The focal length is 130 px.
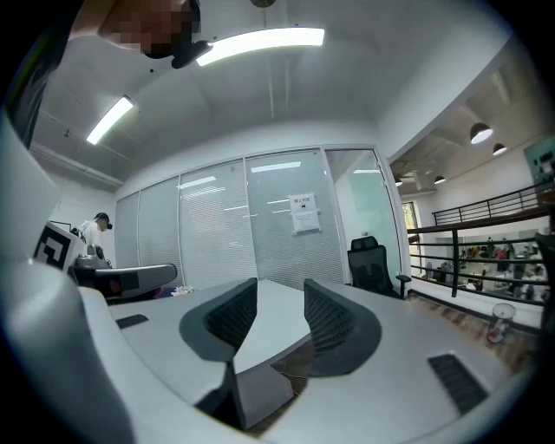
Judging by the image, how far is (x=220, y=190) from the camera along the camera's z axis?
1.790m

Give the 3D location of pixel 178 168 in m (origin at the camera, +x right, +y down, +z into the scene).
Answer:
(-1.804, -0.881, 1.915)

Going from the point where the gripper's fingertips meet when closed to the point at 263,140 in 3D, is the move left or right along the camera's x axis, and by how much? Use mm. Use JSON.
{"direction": "left", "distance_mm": 249}

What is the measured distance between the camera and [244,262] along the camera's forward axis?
1616mm

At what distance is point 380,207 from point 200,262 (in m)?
2.779

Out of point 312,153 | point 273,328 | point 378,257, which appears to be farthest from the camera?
point 312,153

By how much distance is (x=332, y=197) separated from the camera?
167.0 centimetres

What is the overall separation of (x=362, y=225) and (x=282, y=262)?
125.6 cm

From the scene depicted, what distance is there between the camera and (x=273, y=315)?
2.062 feet

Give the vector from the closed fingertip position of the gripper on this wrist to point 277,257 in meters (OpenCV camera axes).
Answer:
(-0.013, 0.448, 1.497)

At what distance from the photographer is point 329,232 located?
1617 millimetres

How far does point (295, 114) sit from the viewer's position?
1921 millimetres

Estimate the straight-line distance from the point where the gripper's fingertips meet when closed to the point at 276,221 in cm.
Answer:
156.1

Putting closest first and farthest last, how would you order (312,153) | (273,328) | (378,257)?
(273,328) < (378,257) < (312,153)

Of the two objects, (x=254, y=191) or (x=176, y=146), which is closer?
(x=254, y=191)

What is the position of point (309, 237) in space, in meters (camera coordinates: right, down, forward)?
(0.374, 0.241, 1.621)

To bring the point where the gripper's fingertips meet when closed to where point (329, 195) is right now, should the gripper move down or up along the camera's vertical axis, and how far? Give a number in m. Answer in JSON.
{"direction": "up", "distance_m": 0.355}

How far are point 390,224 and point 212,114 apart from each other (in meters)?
3.734

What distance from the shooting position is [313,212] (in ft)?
5.408

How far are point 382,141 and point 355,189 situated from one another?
3.583ft

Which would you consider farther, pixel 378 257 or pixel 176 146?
pixel 176 146

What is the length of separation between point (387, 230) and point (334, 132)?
1759mm

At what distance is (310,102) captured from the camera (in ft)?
6.397

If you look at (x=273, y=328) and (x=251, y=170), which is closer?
(x=273, y=328)

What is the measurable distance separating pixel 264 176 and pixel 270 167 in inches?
6.19

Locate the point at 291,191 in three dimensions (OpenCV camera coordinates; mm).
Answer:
(163, -357, 1713)

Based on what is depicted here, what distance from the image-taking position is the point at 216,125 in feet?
6.507
